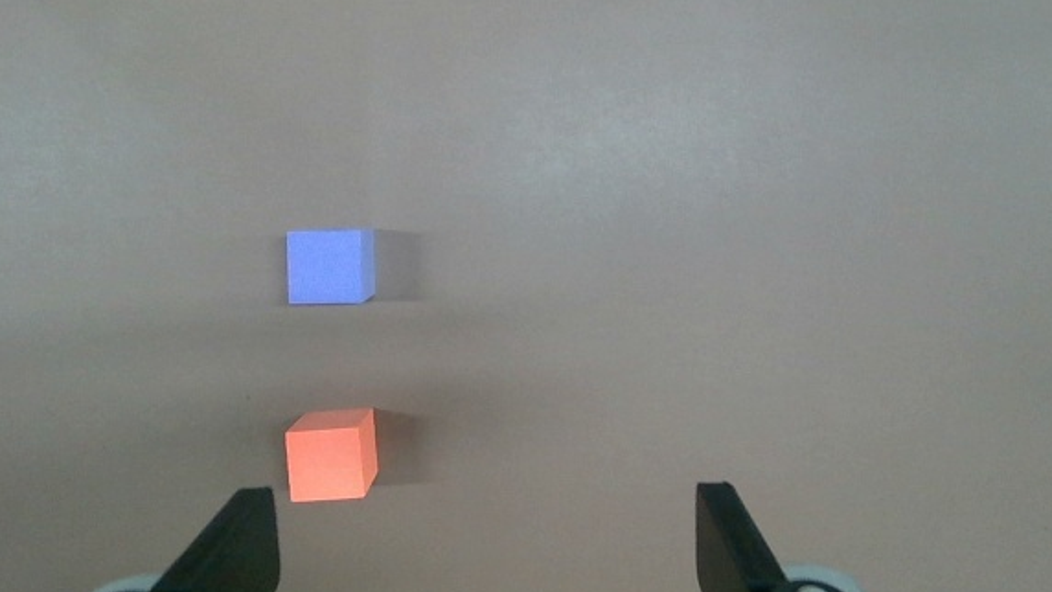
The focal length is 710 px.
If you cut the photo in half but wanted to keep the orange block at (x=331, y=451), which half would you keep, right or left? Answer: Left.
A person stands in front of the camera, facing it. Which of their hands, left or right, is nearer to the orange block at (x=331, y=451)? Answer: Right.
